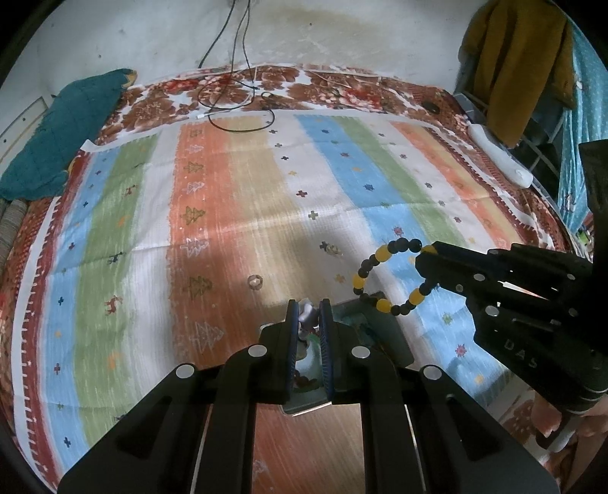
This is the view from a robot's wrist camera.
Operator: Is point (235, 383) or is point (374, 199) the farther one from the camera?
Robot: Point (374, 199).
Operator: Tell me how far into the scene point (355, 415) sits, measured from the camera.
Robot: About 21.4 cm.
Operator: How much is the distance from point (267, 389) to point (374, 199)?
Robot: About 41.0 cm.
